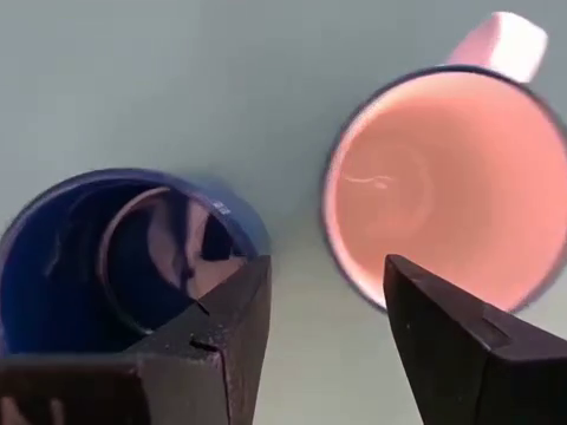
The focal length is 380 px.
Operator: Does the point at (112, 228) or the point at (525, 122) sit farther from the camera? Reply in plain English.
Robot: Of the pair the point at (112, 228) and the point at (525, 122), the one farther out is the point at (112, 228).
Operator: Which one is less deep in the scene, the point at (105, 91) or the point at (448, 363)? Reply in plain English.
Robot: Comparing how far the point at (105, 91) and the point at (448, 363) are from the camera, the nearer is the point at (448, 363).
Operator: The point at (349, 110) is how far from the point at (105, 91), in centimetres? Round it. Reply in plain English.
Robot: The direct distance between the point at (105, 91) and the point at (349, 110) works out to 14 cm.
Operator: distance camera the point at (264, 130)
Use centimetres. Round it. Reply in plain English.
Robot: Relative to the camera, the point at (264, 130) sits at a depth of 23 cm.
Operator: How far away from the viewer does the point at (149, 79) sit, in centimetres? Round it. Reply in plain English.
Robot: The range from the camera to the point at (149, 79) is 22 cm.
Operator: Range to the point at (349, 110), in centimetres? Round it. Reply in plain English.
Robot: The distance from the camera to the point at (349, 110) comes out to 22 cm.
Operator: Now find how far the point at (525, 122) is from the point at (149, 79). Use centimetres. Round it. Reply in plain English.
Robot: The direct distance between the point at (149, 79) and the point at (525, 122) works out to 19 cm.
